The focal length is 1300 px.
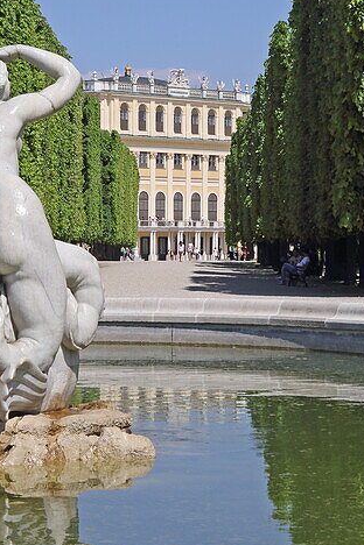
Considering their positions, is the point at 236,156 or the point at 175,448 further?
the point at 236,156

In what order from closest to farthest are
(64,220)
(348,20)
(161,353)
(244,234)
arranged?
(161,353) → (348,20) → (64,220) → (244,234)

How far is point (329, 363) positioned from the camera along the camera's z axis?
1342 centimetres

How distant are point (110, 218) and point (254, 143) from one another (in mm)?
22049

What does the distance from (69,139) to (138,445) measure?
41.6 m

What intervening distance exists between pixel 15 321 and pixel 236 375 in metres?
5.10

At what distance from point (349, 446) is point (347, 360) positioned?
17.6 ft

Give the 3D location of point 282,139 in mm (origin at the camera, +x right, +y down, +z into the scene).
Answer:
(3097, -4103, 39847)

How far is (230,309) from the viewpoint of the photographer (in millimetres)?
15246

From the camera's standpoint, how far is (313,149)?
3325cm

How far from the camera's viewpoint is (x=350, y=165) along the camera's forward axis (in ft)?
82.2

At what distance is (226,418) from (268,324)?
5.43m

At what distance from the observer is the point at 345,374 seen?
12476 mm

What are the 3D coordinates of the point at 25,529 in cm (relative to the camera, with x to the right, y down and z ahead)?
(-70, 115, 581)

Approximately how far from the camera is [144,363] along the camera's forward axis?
13599 mm

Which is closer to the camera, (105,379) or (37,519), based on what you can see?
(37,519)

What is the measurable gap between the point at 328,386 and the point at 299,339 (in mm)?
3092

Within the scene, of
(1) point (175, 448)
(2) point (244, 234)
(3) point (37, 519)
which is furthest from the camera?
(2) point (244, 234)

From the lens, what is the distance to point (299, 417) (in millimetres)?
9526

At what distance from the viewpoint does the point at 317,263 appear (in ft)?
143

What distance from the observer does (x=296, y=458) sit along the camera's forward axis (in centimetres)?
779

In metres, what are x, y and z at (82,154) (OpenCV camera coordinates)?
(-4.42, -5.25, 57.30)

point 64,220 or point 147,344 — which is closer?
point 147,344
